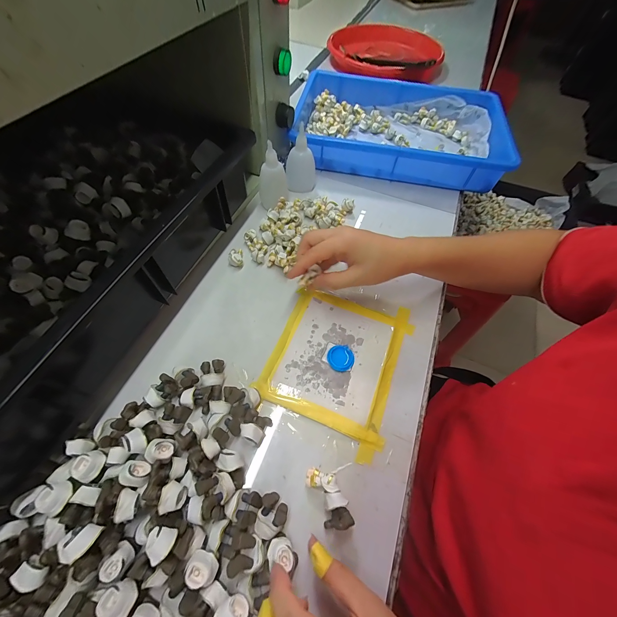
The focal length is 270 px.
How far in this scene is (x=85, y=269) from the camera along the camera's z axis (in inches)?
10.83

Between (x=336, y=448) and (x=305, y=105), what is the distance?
1.953 feet

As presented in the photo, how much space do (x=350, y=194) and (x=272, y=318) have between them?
0.264 metres

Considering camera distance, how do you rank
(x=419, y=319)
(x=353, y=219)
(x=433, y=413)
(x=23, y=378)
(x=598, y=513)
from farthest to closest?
1. (x=353, y=219)
2. (x=433, y=413)
3. (x=419, y=319)
4. (x=23, y=378)
5. (x=598, y=513)

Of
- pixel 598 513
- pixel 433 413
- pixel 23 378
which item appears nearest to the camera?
pixel 598 513

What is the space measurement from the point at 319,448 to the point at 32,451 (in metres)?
0.255

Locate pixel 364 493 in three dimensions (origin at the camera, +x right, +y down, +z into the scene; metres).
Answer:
(0.052, 0.169, 0.250)

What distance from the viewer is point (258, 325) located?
329mm

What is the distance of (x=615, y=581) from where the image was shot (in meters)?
0.146

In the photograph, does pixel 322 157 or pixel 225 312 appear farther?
pixel 322 157

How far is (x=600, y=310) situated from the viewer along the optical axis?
25.3cm

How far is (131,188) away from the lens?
0.325 meters

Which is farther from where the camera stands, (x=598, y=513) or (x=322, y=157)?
(x=322, y=157)

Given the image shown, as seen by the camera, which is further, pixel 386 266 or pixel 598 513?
pixel 386 266

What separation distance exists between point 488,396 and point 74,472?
15.74 inches

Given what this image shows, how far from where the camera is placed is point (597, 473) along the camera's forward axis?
0.167 meters

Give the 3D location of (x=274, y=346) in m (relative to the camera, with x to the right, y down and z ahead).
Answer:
(-0.040, 0.045, 0.317)

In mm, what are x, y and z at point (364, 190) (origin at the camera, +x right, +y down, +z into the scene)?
(94, -200, 462)

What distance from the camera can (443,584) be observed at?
0.268 metres

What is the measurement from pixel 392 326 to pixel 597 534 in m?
0.217

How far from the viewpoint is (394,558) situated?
232 mm

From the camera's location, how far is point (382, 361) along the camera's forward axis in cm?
31.1

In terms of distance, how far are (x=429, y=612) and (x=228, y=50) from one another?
65.5cm
